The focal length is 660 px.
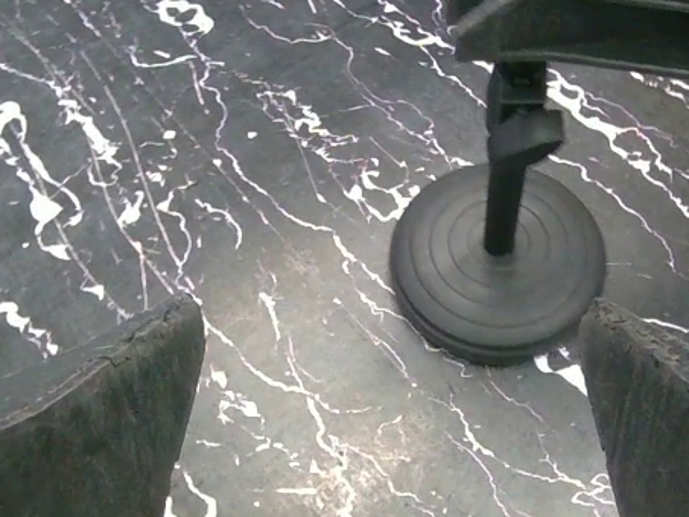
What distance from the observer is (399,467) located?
1.011ft

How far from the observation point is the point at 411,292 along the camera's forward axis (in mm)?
331

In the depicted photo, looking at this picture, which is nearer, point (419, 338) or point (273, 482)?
point (273, 482)

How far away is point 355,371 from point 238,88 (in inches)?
7.62

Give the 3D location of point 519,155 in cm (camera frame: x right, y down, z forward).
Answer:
(5.8, -3.4, 21.1)

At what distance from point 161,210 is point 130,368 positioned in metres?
0.27

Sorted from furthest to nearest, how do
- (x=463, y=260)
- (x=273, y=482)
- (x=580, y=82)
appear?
(x=580, y=82)
(x=463, y=260)
(x=273, y=482)

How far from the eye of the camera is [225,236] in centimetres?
36.5

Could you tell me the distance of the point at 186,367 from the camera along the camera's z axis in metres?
0.14

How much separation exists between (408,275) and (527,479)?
0.11 metres

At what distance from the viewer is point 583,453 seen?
30.6 centimetres

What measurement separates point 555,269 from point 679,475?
0.24 metres

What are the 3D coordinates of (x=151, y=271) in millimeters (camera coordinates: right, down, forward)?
(-101, 6, 358)

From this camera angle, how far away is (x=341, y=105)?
0.40 meters

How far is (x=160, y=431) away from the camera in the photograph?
126mm

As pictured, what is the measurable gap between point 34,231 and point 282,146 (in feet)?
0.47

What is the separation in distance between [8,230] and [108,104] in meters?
0.10

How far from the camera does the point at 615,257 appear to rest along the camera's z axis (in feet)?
1.14

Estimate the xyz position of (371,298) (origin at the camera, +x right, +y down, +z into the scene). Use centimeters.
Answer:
(1.5, 2.1, 34.5)

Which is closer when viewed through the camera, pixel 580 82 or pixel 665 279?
pixel 665 279

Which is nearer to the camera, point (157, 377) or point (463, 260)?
point (157, 377)

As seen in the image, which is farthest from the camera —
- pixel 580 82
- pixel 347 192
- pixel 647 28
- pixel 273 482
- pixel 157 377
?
pixel 580 82

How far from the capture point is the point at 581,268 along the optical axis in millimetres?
323
